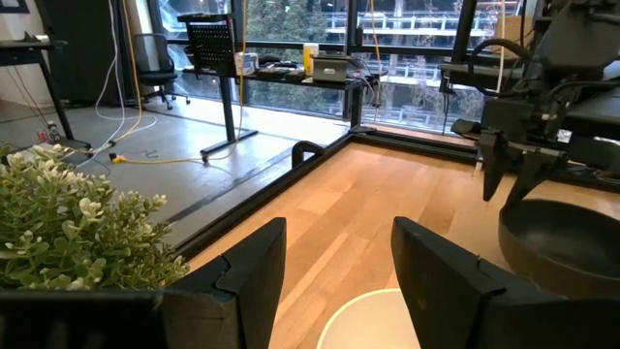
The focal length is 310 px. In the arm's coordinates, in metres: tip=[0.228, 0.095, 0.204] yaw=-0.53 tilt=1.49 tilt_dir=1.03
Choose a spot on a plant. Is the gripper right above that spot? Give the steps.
Plant: pixel (80, 238)
Spot straight below the gripper: below the picture
Gap right in the picture ≈ -0.142 m
Gap up in the picture ≈ 0.056 m
Picture right, in the arm's axes = (cos(yaw), sin(yaw)) = (cos(-0.53), sin(-0.53)) = (0.863, -0.506)
Picture up, in the arm's axes = (-sin(yaw), cos(yaw)) = (0.506, 0.863)
Move = gap right × picture right + gap up × picture up = -0.142 × (0.863, -0.506) + 0.056 × (0.506, 0.863) = (-0.094, 0.120) m
New position = tip + move = (0.228, 0.095) + (-0.094, 0.120) = (0.134, 0.215) m
Length of the move = √((-0.094)² + 0.120²) = 0.152 m
Lined up (within 0.02 m)? 0.152 ≥ 0.02, so no
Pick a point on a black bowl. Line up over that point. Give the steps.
Black bowl: pixel (558, 237)
Spot straight below the gripper: below the picture
Gap right in the picture ≈ 0.307 m
Gap up in the picture ≈ 0.238 m
Picture right, in the arm's axes = (cos(yaw), sin(yaw)) = (cos(-0.53), sin(-0.53)) = (0.863, -0.506)
Picture up, in the arm's axes = (-sin(yaw), cos(yaw)) = (0.506, 0.863)
Move = gap right × picture right + gap up × picture up = 0.307 × (0.863, -0.506) + 0.238 × (0.506, 0.863) = (0.385, 0.050) m
New position = tip + move = (0.228, 0.095) + (0.385, 0.050) = (0.613, 0.145) m
Length of the move = √(0.385² + 0.050²) = 0.388 m
Lined up already (within 0.02 m)? 0.388 ≥ 0.02, so no
